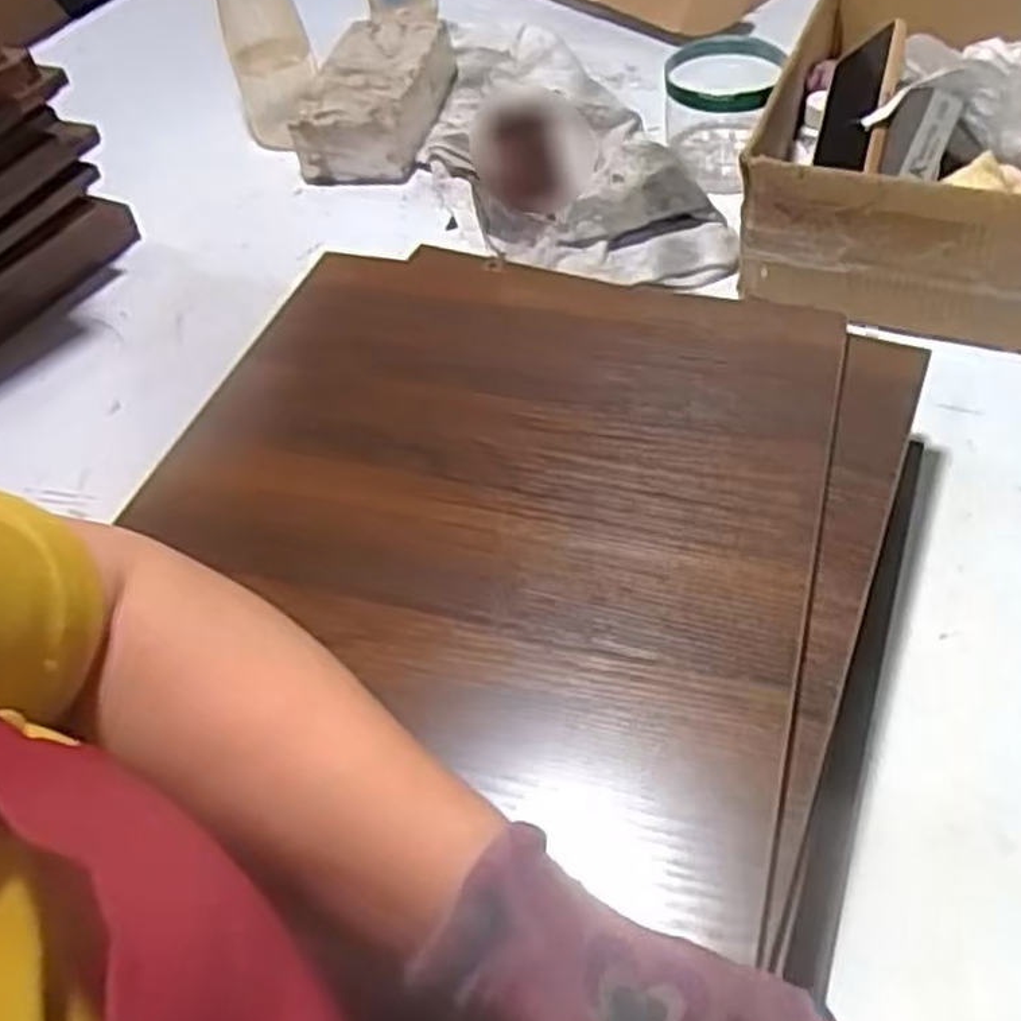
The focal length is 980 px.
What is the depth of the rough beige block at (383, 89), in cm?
97.7
